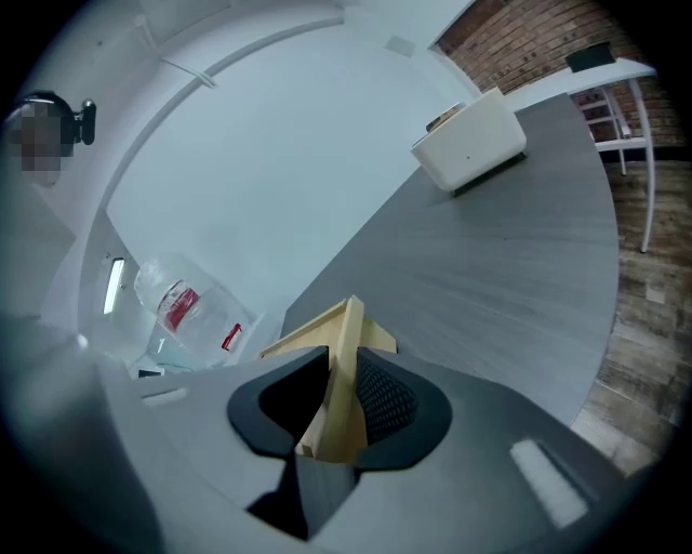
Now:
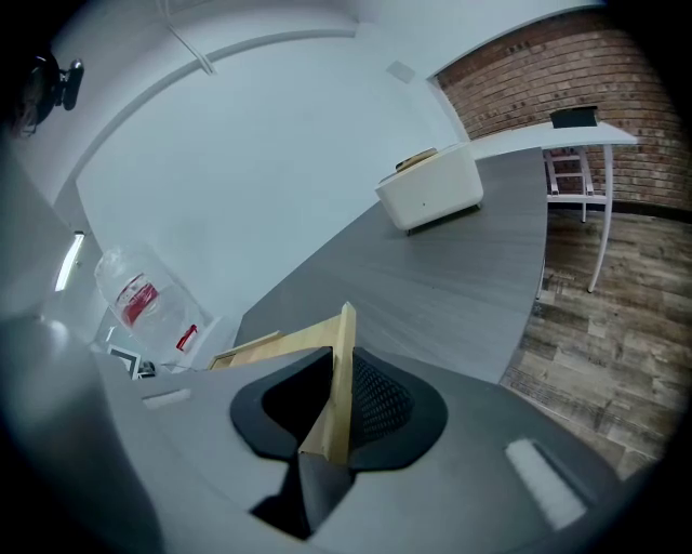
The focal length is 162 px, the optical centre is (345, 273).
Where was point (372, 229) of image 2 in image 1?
[410, 202]
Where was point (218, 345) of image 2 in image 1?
[264, 342]
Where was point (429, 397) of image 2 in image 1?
on the gripper
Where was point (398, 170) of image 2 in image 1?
[430, 130]
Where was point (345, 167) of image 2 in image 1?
[367, 148]
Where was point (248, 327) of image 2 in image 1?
[291, 321]
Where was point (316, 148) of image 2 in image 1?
[334, 135]
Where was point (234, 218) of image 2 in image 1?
[265, 216]
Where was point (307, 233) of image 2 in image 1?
[340, 220]
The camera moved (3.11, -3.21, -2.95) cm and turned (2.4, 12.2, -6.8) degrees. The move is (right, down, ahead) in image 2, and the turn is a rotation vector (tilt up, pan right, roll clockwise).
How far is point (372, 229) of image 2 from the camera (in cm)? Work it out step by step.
In image 1: (410, 202)
Lens distortion: small
Without the rotation = (410, 202) rotated by (-2.4, -12.2, 6.8) degrees = (379, 220)
Disparity in y = 220 - 229 = -9 px, too small to triangulate
Depth by eye: about 54.0 cm
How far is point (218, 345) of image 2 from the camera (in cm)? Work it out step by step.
In image 1: (264, 342)
Lens distortion: too large to triangulate
Depth by eye: about 45.7 cm
